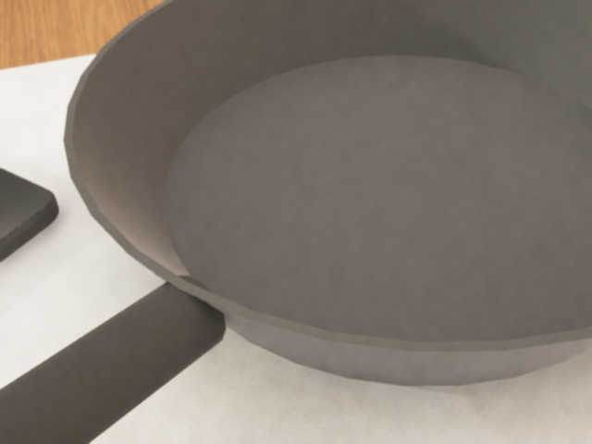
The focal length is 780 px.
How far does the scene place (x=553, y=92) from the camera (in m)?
0.340

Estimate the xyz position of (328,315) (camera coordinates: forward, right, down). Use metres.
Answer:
(0.248, 0.010, 0.030)

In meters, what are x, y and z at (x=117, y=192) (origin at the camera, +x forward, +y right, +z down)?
(0.259, -0.059, -0.010)

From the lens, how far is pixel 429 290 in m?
0.254

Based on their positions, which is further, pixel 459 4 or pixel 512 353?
pixel 459 4

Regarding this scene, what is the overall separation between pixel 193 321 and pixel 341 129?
150mm

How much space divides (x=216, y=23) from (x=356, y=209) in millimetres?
115

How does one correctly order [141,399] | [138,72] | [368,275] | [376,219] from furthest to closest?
[138,72] > [376,219] > [368,275] > [141,399]

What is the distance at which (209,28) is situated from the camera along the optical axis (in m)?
0.340

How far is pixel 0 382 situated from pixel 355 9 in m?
0.228

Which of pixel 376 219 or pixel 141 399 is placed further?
pixel 376 219

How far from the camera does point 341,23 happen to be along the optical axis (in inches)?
14.39

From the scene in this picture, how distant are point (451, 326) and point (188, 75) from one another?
16.0 cm

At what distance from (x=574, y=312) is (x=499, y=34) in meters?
0.158

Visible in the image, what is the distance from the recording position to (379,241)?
273 mm

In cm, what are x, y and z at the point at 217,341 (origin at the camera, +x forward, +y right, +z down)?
(20.8, -2.1, 3.2)

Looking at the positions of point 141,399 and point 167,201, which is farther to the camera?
point 167,201

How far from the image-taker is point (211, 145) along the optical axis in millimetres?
320

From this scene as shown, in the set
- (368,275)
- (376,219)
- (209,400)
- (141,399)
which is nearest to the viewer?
(141,399)

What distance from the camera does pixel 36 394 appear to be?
6.61 inches

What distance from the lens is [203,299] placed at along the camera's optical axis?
0.652ft

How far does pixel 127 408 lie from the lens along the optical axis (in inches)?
7.22
